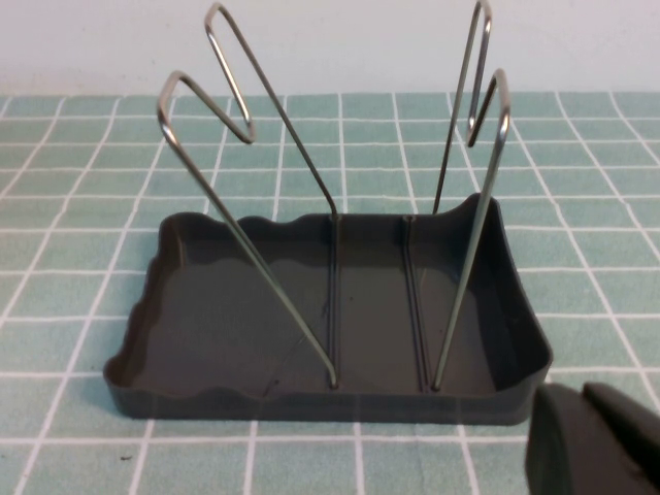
- Distance of the spot at pixel x=355, y=297 from the lens?
- 37.4 centimeters.
- I need to know if the rack at x=207, y=310 is closer than 20 centimeters to the camera.
- no
- For this image, determine the depth of the spot at pixel x=175, y=61.
- That's 57.4 centimeters.
- Find the depth of the spot at pixel x=333, y=431.
- The spot at pixel x=333, y=431 sits about 30.4 centimeters away.
- Which is the more distant of the spot at pixel x=88, y=198 and the spot at pixel x=185, y=409?
- I think the spot at pixel x=88, y=198.
